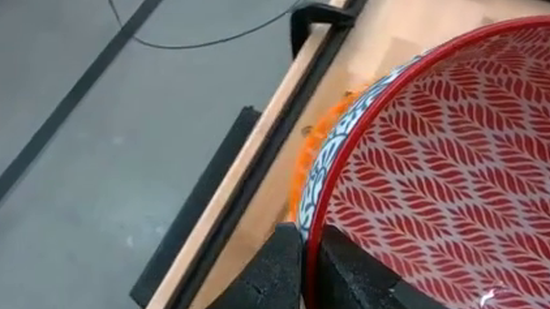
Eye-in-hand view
Measured from the camera, the closer of point column 21, row 147 and point column 512, row 247 is point column 512, row 247.
Along the camera's viewing axis, point column 261, row 292 is 6.8 cm out.
Ranking point column 97, row 69 and point column 286, row 256 by depth, the farther comes out as point column 97, row 69.
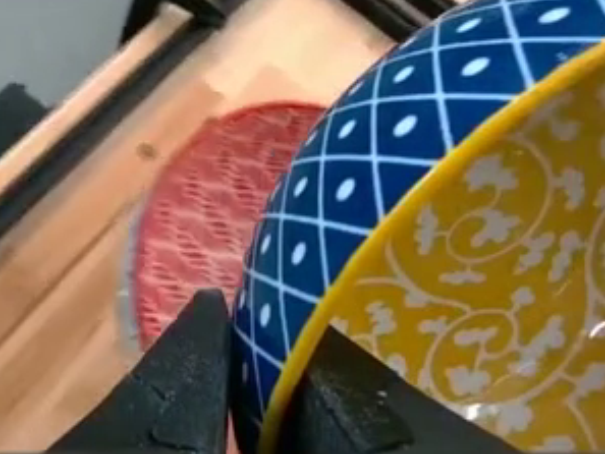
Measured from the camera, the closer of point column 17, row 233 and the red bowl located at column 208, row 216 is the red bowl located at column 208, row 216.
Along the camera's viewing axis, point column 21, row 296 is 42.1 cm out.
Ranking point column 249, row 31 and point column 367, row 430 by depth, the farther comes out as point column 249, row 31.
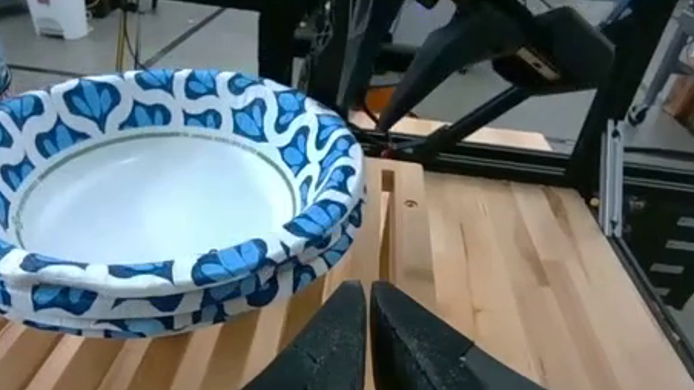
Measured from the camera, the closer of point column 74, row 387 and point column 91, row 143 is point column 74, row 387.
Along the camera's viewing axis, point column 341, row 373 is 6.4 cm out.
Ranking point column 338, row 226 and point column 387, row 232 by depth, the farther comes out as point column 387, row 232.
